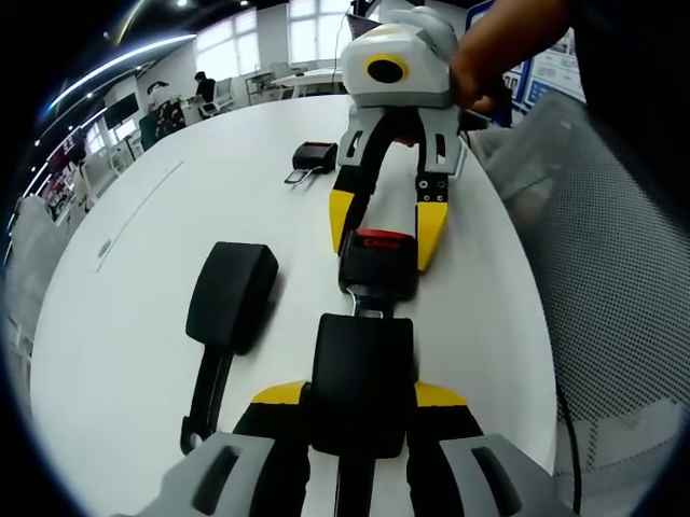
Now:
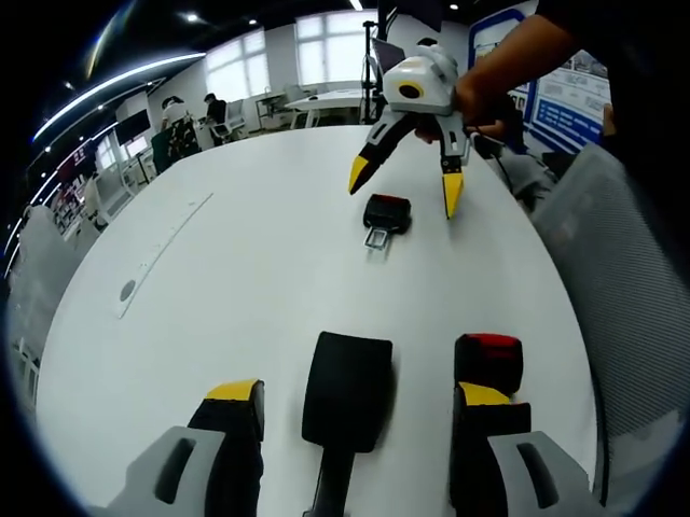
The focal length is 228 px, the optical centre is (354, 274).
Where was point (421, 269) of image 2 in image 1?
hidden
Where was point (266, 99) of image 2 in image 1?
[256, 77]
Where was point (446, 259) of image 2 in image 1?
hidden
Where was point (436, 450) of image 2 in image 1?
hidden
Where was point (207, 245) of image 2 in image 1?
[169, 199]
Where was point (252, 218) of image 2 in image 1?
[208, 174]
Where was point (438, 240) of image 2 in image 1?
hidden
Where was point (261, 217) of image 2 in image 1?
[215, 172]
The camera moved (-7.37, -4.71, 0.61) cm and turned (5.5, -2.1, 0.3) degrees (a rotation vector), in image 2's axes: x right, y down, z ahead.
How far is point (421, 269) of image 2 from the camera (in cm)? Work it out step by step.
In image 1: hidden, so can't triangulate
Estimated depth ≈ 21.7 cm
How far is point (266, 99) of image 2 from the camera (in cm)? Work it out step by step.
In image 1: (256, 77)
Lens distortion: too large to triangulate
Estimated depth ≈ 287.1 cm
